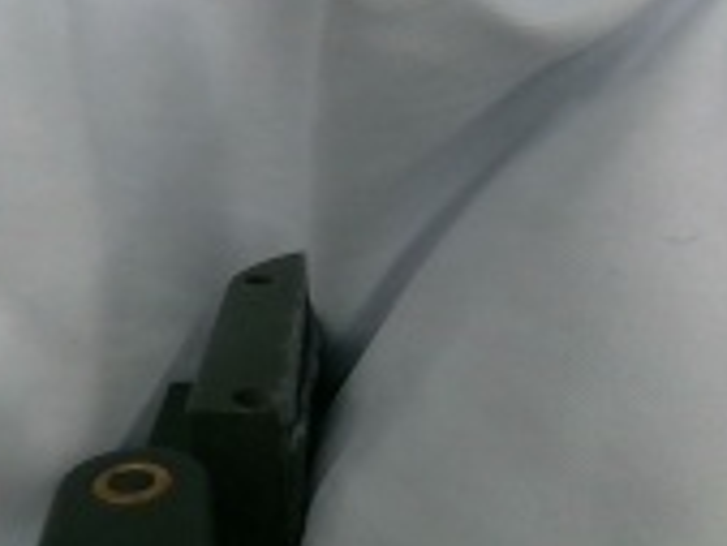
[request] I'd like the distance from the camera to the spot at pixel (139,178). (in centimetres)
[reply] The spot at pixel (139,178) sits about 11.3 centimetres away.
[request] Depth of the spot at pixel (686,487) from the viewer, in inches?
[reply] The spot at pixel (686,487) sits about 2.5 inches away.
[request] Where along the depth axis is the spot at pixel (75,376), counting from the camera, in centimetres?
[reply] 11.3 centimetres from the camera.
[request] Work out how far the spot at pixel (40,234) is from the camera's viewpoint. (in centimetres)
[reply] About 11.4 centimetres from the camera.
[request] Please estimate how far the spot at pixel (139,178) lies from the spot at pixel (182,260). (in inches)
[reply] roughly 0.4 inches
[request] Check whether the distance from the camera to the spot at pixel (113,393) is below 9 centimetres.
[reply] no
